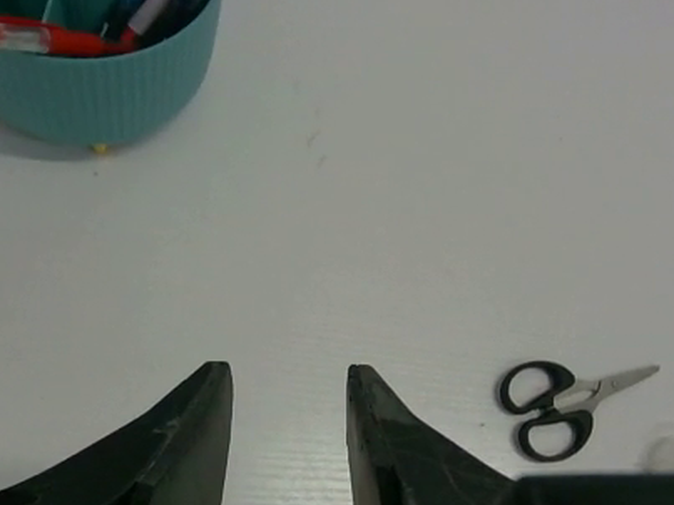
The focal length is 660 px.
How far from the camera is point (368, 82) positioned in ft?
1.469

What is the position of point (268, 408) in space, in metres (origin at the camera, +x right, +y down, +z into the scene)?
(-0.037, 0.084, 0.343)

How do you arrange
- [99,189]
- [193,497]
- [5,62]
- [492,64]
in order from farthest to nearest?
[492,64] → [99,189] → [5,62] → [193,497]

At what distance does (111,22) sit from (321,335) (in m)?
0.195

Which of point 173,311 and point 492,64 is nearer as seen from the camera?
point 173,311

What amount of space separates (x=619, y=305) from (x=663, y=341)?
37 mm

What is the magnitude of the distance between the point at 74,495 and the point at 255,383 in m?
0.280

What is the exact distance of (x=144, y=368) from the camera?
13.20 inches

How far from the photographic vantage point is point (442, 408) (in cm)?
36.8

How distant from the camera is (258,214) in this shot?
38.8 centimetres

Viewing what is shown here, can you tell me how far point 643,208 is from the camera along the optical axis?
46.5 cm

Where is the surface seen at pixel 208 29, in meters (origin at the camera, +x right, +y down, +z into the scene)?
(-0.067, -0.116, 0.346)

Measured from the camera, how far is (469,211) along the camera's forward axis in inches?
16.79

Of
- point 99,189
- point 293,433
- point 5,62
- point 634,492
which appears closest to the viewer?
point 634,492

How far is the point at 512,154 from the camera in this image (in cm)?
45.5

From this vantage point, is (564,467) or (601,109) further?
(601,109)

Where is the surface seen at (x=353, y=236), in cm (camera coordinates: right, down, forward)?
(1.0, -0.9, 39.8)

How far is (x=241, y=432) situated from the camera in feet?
1.098

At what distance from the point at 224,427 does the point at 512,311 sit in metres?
0.295

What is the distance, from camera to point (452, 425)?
366mm

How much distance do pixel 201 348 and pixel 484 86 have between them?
274 mm

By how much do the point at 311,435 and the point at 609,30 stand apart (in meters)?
0.397

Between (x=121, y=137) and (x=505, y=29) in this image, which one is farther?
(x=505, y=29)
